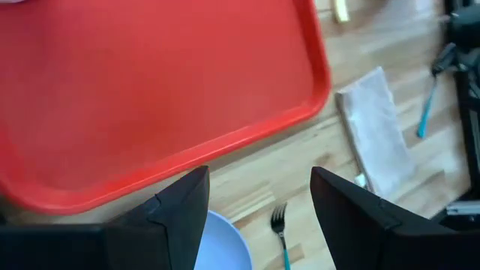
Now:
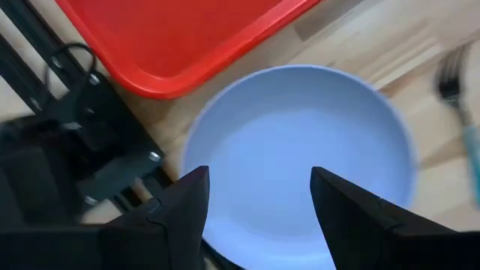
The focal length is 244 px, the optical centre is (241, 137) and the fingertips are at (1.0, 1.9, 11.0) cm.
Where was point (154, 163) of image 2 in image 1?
out of view
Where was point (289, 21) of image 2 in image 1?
[195, 165]
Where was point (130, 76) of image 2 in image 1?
[21, 187]
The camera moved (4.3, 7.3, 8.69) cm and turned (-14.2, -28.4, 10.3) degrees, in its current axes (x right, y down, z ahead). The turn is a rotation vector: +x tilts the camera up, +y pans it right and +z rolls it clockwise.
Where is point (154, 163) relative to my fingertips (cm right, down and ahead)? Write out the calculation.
Same point in image 1: out of view, so can't triangulate
Estimated depth: about 27.8 cm
Right of the camera = (x - centre x) * depth / focal length = (154 - 241) * 27.8 / 244 = -9.9 cm
Down from the camera = (y - centre y) * depth / focal length = (163 - 137) * 27.8 / 244 = 3.0 cm
Offset = (right, down, depth) - fingertips = (-9.9, 3.0, 27.8) - (1.0, 1.9, 11.0) = (-10.9, 1.1, 16.8) cm
Would the fingertips close on that exact spot? no
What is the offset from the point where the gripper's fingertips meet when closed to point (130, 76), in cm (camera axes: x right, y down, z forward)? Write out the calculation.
Same point in image 1: (21, 187)
Lens distortion: small
Corrected for the turn = (21, 187) rotated by (14.2, 28.4, -10.3) degrees = (189, 140)
Parallax in y = 140 - 76 = 64 px
Pixels from centre = 140 - 137 = 3 px
Depth = (focal length * move down - pixels from centre * move ahead) / parallax = (244 * 7.3 - 3 * 8.69) / 64 = (1781.2 - 26.07) / 64 = 1755.13 / 64 = 27.4 cm
Right of the camera: about -12.6 cm
Down from the camera: about -6.9 cm
Offset = (right, down, depth) - fingertips = (-12.6, -6.9, 27.4) - (1.0, 1.9, 11.0) = (-13.6, -8.8, 16.4) cm
Would the fingertips close on that exact spot? no
